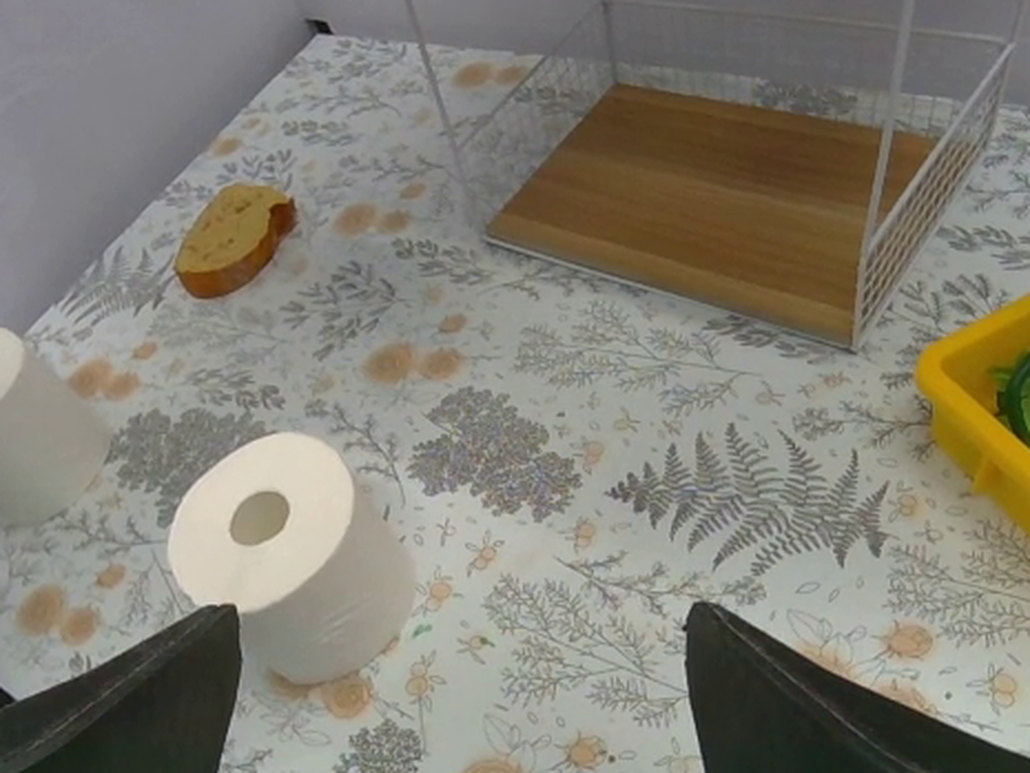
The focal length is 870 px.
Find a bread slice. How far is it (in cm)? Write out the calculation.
Location: (233, 240)
Edges: (193, 293), (269, 189)
Apparent span = √((269 - 193)² + (293 - 189)²) = 129 px
Real span ≈ 11.4 cm
Depth = focal length · real span / apparent span = 870 · 11.4 / 129 = 76.9 cm
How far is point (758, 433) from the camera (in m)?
0.524
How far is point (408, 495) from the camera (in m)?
0.572
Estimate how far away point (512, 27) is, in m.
0.812
